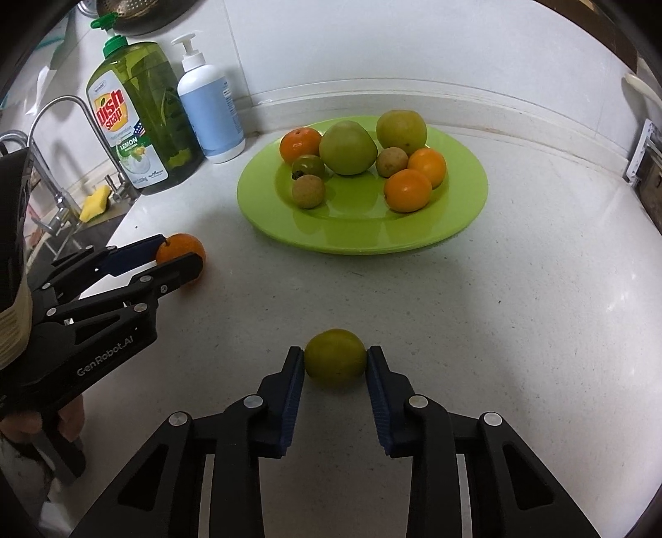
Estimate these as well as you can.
**Question:** How far apart, point to point, are the surface at column 372, row 128 and the surface at column 454, row 348?
**Answer:** ~9.7 in

**Question:** in the picture how much farther away the surface at column 157, row 254 is than the surface at column 342, row 336
**Answer:** ~1.5 in

**Question:** How far away does the surface at column 356, row 285 sit from the point where this was shot?
**Answer:** ~6.2 in

**Question:** Estimate the true distance between the surface at column 445, row 180 and the surface at column 157, row 254.
**Answer:** ~9.2 in

**Question:** The surface at column 454, row 348: more than 10 in from the lens or not? Return a boolean.
**Answer:** false

**Question:** Which is the more faraway one, the surface at column 372, row 128 or the surface at column 434, row 403?
**Answer:** the surface at column 372, row 128

**Question:** Give me the depth of the surface at column 445, row 180.
**Answer:** ~7.4 in

